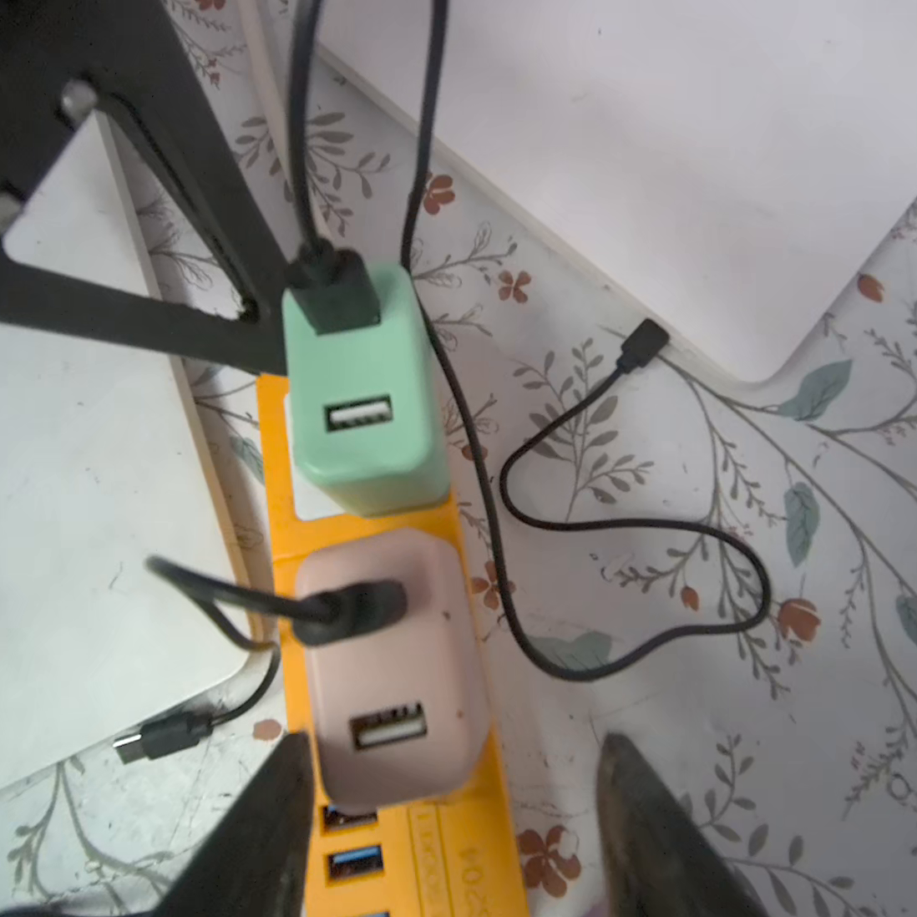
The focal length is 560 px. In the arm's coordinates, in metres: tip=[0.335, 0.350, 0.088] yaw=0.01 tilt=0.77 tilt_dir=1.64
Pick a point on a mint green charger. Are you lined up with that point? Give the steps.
Mint green charger: at (363, 394)
Spot straight below the gripper: (458, 770)
Gap right in the picture: about -0.016 m
Gap up in the picture: about 0.059 m
Picture right, in the arm's axes = (cos(yaw), sin(yaw)) = (cos(0.01), sin(0.01)) = (1.000, 0.010)
Picture up, in the arm's axes = (-sin(yaw), cos(yaw)) = (-0.010, 1.000)
Move = gap right * picture right + gap up * picture up = -0.016 * (1.000, 0.010) + 0.059 * (-0.010, 1.000) = (-0.017, 0.059) m
Goal = tip + move = (0.335, 0.350) + (-0.017, 0.059) = (0.318, 0.409) m
Length of the move = sqrt((-0.017)^2 + 0.059^2) = 0.061 m
Lined up (within 0.02 m)? 0.061 >= 0.02, so no
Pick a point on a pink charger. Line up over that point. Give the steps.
Pink charger: at (387, 679)
Spot straight below the gripper: (458, 770)
Gap right in the picture: about -0.011 m
Gap up in the picture: about 0.014 m
Picture right, in the arm's axes = (cos(yaw), sin(yaw)) = (cos(0.01), sin(0.01)) = (1.000, 0.010)
Picture up, in the arm's axes = (-sin(yaw), cos(yaw)) = (-0.010, 1.000)
Move = gap right * picture right + gap up * picture up = -0.011 * (1.000, 0.010) + 0.014 * (-0.010, 1.000) = (-0.011, 0.014) m
Goal = tip + move = (0.335, 0.350) + (-0.011, 0.014) = (0.324, 0.364) m
Length of the move = sqrt((-0.011)^2 + 0.014^2) = 0.018 m
Already lined up (within 0.02 m)? 0.018 < 0.02, so yes
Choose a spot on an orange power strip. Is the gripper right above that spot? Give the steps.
Orange power strip: at (423, 879)
Spot straight below the gripper: (458, 770)
Gap right in the picture: about -0.009 m
Gap up in the picture: about -0.028 m
Picture right, in the arm's axes = (cos(yaw), sin(yaw)) = (cos(0.01), sin(0.01)) = (1.000, 0.010)
Picture up, in the arm's axes = (-sin(yaw), cos(yaw)) = (-0.010, 1.000)
Move = gap right * picture right + gap up * picture up = -0.009 * (1.000, 0.010) + (-0.028) * (-0.010, 1.000) = (-0.009, -0.028) m
Goal = tip + move = (0.335, 0.350) + (-0.009, -0.028) = (0.326, 0.322) m
Length of the move = sqrt((-0.009)^2 + (-0.028)^2) = 0.029 m
Lined up (within 0.02 m)? 0.029 >= 0.02, so no
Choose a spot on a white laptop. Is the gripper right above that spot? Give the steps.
White laptop: at (700, 134)
Spot straight below the gripper: (458, 770)
Gap right in the picture: about 0.077 m
Gap up in the picture: about 0.169 m
Picture right, in the arm's axes = (cos(yaw), sin(yaw)) = (cos(0.01), sin(0.01)) = (1.000, 0.010)
Picture up, in the arm's axes = (-sin(yaw), cos(yaw)) = (-0.010, 1.000)
Move = gap right * picture right + gap up * picture up = 0.077 * (1.000, 0.010) + 0.169 * (-0.010, 1.000) = (0.075, 0.170) m
Goal = tip + move = (0.335, 0.350) + (0.075, 0.170) = (0.410, 0.520) m
Length of the move = sqrt(0.075^2 + 0.170^2) = 0.186 m
Lined up (within 0.02 m)? 0.186 >= 0.02, so no
